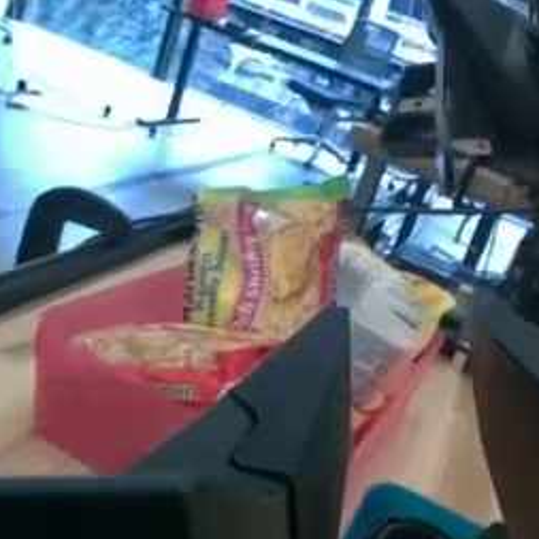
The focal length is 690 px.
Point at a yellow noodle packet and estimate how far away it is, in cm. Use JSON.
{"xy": [265, 239], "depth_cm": 44.8}
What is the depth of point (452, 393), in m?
0.611
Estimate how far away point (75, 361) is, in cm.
35.7
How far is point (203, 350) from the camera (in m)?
0.344
